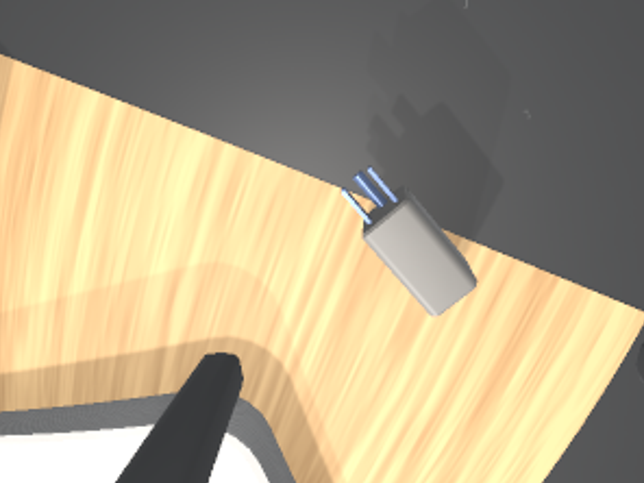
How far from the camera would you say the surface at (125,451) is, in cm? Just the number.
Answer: 26
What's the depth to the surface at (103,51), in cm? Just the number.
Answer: 20
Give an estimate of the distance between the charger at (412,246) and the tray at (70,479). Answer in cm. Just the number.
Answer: 27
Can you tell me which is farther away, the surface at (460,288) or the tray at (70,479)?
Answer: tray at (70,479)
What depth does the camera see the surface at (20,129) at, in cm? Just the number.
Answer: 22
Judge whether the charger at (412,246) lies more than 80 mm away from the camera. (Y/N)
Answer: Y.
